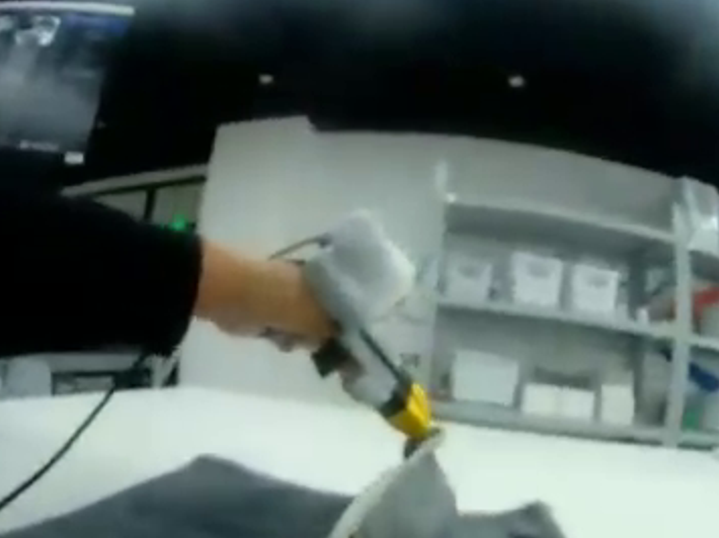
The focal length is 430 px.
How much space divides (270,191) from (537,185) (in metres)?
1.908

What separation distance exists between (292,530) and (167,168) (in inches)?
165.03

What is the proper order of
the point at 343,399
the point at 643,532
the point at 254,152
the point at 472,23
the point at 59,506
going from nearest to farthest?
the point at 59,506 → the point at 643,532 → the point at 472,23 → the point at 343,399 → the point at 254,152

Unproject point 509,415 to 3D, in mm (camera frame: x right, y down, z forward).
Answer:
(827, 749, 2129)

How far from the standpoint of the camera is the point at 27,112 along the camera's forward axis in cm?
55.1

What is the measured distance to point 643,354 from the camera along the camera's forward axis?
2.486 metres

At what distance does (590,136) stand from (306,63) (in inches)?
79.17

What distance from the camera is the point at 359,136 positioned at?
124.23 inches

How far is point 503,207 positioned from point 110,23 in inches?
80.25

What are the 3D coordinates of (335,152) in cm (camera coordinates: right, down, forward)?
(-16.1, -87.6, 314.1)

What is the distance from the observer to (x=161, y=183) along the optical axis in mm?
3897

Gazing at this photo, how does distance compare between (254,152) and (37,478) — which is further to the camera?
(254,152)

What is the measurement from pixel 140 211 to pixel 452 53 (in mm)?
3175

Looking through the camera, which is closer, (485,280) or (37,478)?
(37,478)

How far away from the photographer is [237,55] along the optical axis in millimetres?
2581

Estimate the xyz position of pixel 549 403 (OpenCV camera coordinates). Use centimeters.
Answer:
(111.1, 70.9, 221.4)

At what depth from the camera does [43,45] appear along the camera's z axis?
1.849 feet

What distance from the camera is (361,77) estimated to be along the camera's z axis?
276.2 centimetres

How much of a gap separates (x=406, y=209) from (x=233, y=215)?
3.987 ft

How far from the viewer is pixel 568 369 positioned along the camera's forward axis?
2.565m

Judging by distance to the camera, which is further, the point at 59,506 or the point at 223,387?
the point at 223,387

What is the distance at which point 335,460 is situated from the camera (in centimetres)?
55.5

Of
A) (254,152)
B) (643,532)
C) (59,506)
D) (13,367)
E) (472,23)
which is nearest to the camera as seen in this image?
(59,506)
